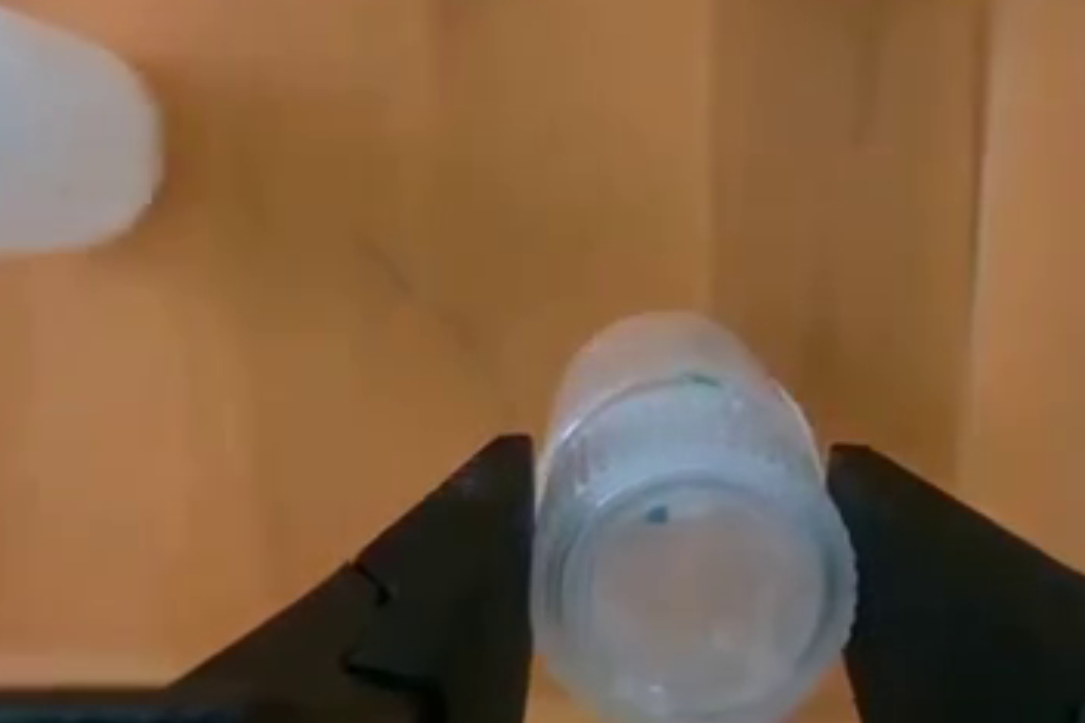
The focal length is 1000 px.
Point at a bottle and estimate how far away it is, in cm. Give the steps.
Pixel: (697, 573)
Edges: (539, 526), (842, 526)
Size in pixels = 842 − 539 = 303 px
Actual size ≈ 2.8 cm
Depth = focal length × actual size / size in pixels = 1000 × 2.8 / 303 = 9.2 cm
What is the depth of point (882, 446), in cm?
16.7
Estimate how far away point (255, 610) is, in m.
0.169
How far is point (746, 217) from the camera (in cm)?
16.4
